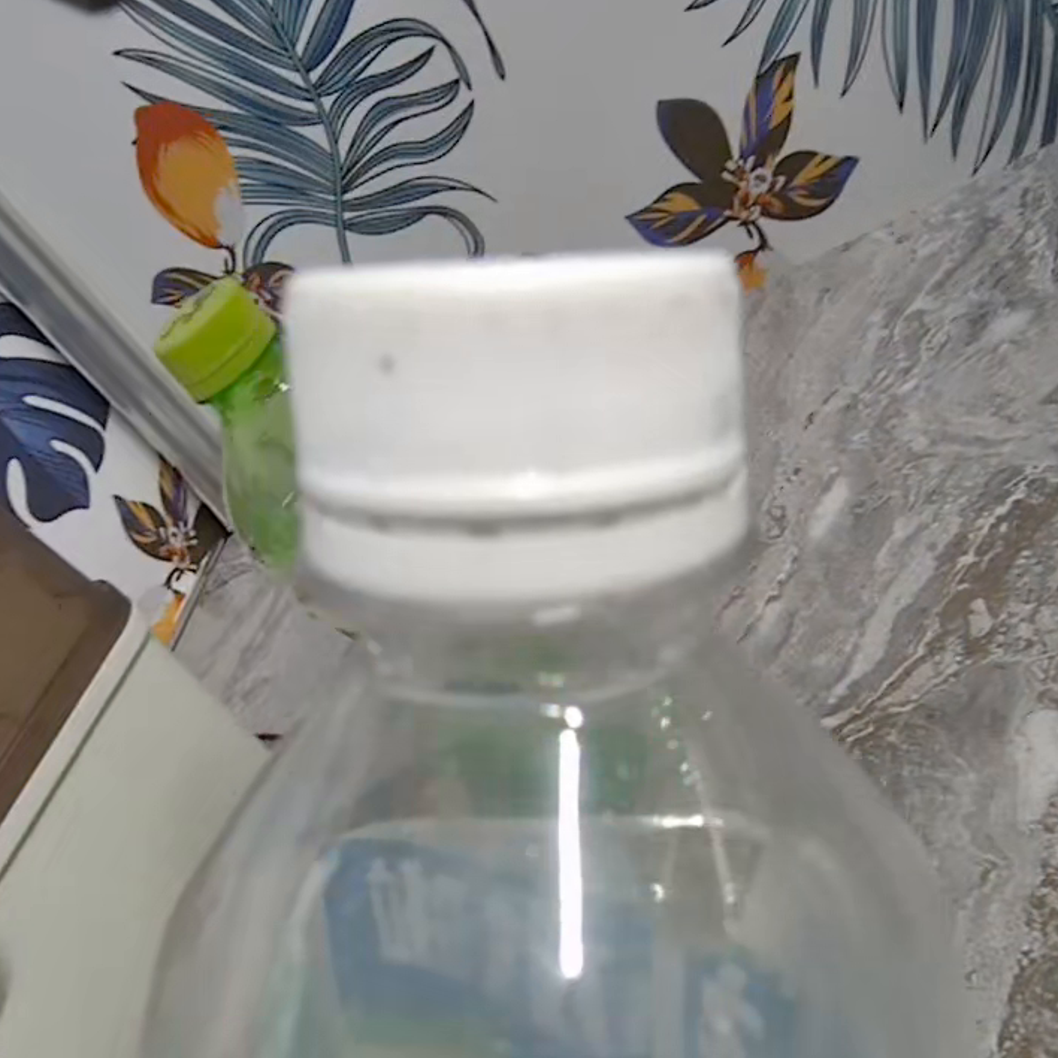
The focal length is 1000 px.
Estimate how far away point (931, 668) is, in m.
0.356
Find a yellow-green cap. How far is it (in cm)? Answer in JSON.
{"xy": [215, 333], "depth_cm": 27.2}
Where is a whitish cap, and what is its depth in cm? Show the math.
Position in the image: (513, 419)
Edge pixels: (294, 452), (746, 428)
Size in the image = √((746 - 294)² + (452 - 428)²) = 453 px
Physical size ≈ 3.1 cm
Depth = focal length × physical size / size in the image = 1000 × 3.1 / 453 = 6.8 cm
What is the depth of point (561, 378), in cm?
6.2
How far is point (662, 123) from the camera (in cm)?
59.6
